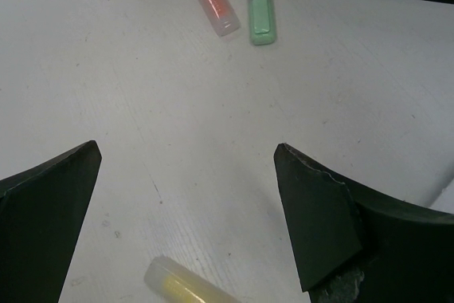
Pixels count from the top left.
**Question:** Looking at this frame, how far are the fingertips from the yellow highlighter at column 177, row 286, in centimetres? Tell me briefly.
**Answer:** About 15.2 centimeters straight-line.

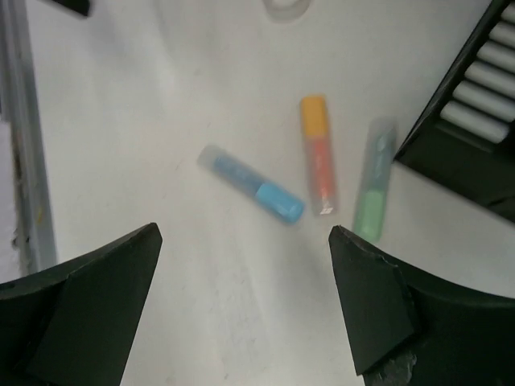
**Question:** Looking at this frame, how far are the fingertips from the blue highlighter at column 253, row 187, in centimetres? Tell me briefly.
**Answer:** About 16.3 centimeters straight-line.

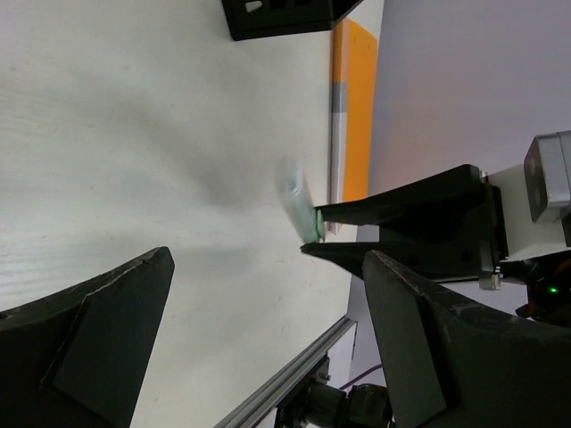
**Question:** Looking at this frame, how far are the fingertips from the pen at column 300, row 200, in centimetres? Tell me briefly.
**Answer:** About 8.3 centimeters straight-line.

